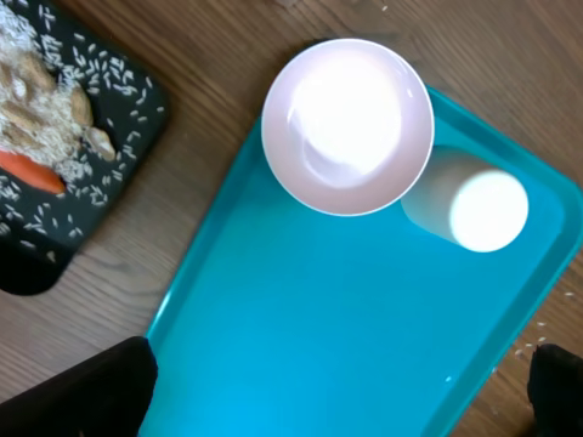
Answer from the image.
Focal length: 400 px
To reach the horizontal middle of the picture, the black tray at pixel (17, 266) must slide right.
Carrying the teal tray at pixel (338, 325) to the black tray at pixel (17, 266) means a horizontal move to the left in the frame.
